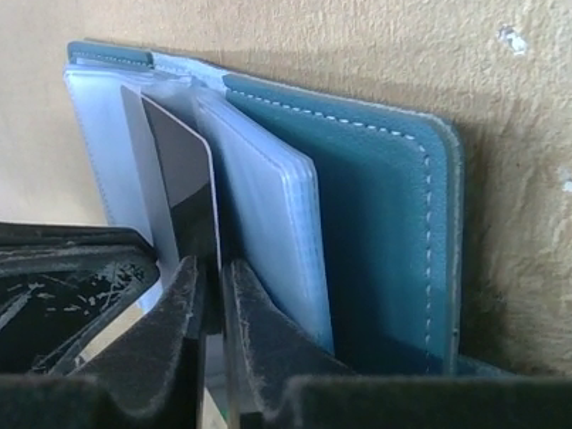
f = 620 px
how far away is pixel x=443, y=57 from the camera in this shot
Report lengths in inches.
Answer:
3.6
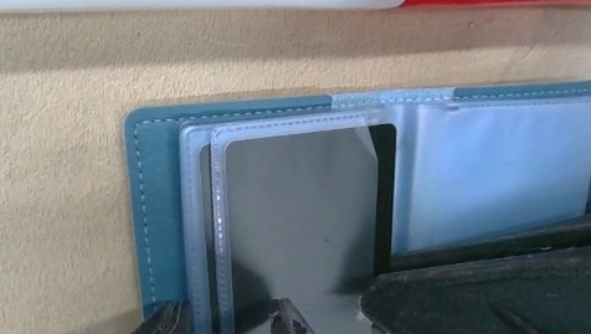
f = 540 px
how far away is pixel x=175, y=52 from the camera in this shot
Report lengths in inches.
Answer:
5.4
